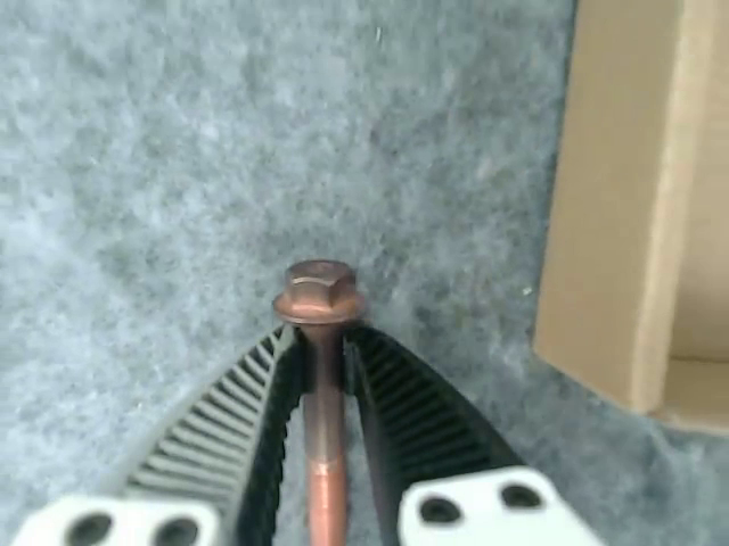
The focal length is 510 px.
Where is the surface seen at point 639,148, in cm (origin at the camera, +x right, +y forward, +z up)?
(4.4, 8.3, 2.1)

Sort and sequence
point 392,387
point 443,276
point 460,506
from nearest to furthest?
1. point 460,506
2. point 392,387
3. point 443,276

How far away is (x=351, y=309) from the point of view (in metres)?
0.113

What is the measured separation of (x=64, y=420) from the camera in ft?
0.411

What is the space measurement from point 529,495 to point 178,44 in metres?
0.109

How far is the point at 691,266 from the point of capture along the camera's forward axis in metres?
0.120

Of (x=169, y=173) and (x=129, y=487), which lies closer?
(x=129, y=487)

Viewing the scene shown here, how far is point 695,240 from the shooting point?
0.119 m

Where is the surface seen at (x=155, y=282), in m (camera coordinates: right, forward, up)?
(-0.048, 0.120, -0.001)

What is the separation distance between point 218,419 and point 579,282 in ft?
0.238

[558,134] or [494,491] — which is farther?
[558,134]

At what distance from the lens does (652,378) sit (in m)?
0.081

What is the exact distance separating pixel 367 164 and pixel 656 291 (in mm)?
63

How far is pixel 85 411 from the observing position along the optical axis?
125 millimetres

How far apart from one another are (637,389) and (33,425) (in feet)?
0.435

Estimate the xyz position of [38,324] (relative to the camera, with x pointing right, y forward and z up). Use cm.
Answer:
(-7.7, 12.2, -1.1)

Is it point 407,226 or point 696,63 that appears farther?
point 407,226

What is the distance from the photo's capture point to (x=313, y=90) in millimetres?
111

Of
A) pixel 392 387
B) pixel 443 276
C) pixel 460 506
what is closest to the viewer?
pixel 460 506

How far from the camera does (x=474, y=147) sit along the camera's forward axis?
114 millimetres

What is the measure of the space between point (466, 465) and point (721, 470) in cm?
8.7

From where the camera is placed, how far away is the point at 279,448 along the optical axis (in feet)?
0.309

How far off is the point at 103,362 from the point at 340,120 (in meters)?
0.080
